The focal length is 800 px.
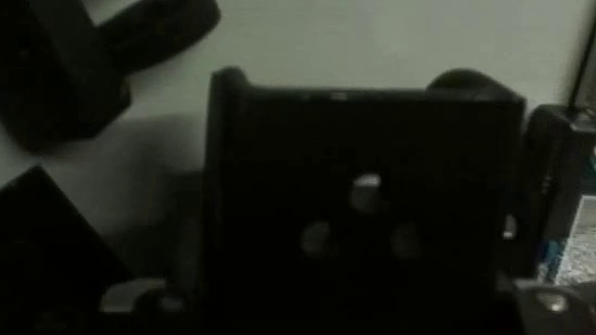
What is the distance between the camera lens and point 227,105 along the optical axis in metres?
0.118

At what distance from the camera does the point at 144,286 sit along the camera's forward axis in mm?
147

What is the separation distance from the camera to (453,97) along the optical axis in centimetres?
12.2

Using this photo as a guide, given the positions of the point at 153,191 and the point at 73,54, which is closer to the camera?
the point at 73,54

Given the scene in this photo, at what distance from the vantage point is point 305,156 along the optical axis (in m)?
0.120

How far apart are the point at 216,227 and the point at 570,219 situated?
0.094 metres

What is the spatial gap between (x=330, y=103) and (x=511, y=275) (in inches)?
3.66

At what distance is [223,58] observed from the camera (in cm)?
16.9

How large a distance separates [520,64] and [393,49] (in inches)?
1.11

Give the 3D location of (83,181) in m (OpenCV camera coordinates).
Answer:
(-0.048, 0.003, 0.174)

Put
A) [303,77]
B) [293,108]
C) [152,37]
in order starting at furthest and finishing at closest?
[303,77] → [152,37] → [293,108]

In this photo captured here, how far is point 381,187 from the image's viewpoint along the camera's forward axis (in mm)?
124

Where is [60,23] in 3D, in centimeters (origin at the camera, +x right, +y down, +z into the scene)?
(-4.1, -2.5, 13.3)

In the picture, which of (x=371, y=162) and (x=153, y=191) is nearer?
(x=371, y=162)

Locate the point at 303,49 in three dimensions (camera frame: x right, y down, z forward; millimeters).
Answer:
(1, -25, 171)

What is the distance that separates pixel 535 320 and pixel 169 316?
5.5cm

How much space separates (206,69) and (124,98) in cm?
2.9

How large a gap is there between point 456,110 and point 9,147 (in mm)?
97

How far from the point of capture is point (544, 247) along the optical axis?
187 mm

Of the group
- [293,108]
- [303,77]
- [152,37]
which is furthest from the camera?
[303,77]

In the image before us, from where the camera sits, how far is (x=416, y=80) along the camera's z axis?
7.06 inches

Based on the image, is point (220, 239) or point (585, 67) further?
point (585, 67)

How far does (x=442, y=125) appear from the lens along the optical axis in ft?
0.399
